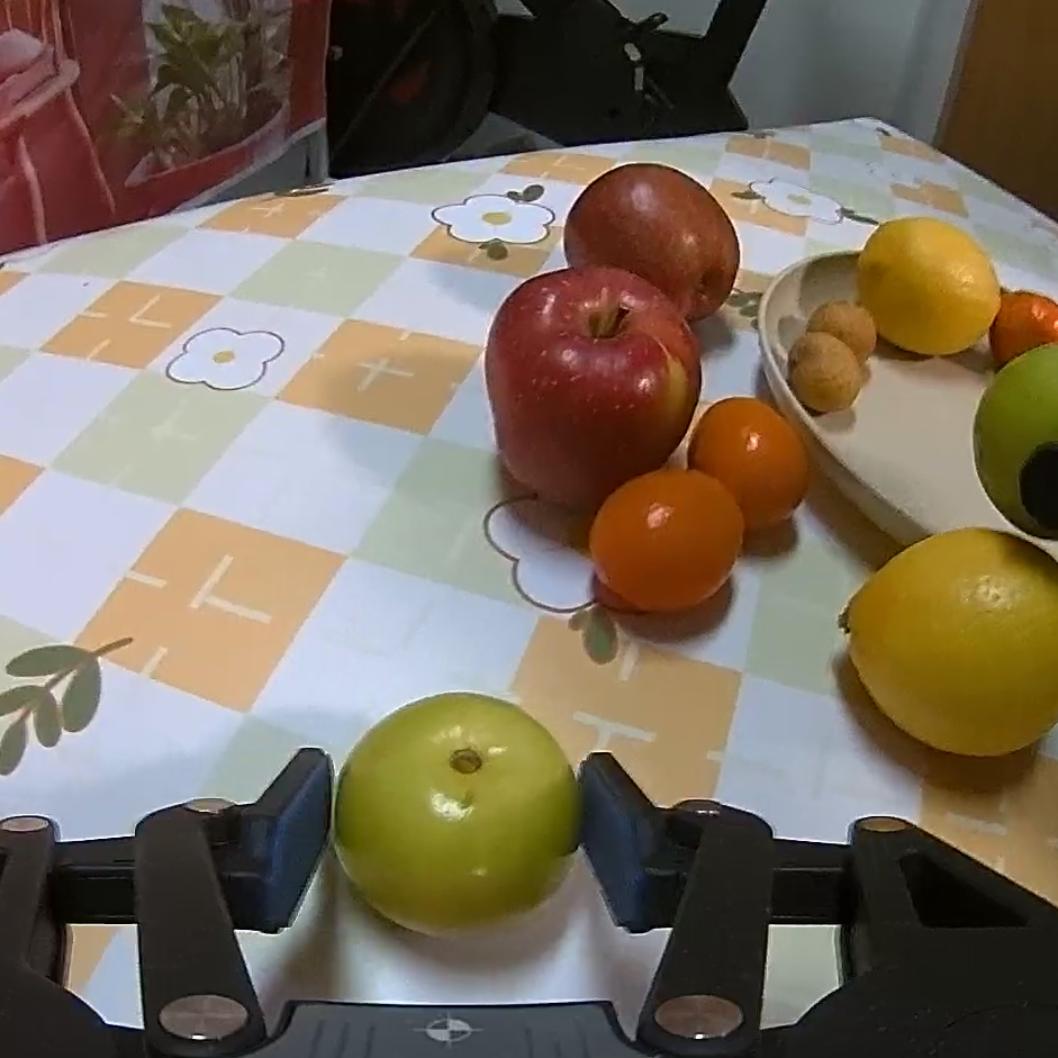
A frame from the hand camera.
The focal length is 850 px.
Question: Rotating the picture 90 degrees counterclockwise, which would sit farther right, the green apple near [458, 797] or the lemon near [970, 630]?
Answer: the green apple

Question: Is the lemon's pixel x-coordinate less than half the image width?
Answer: no

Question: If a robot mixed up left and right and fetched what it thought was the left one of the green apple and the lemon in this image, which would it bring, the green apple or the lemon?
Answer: the lemon

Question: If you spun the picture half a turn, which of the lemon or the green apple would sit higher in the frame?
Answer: the green apple

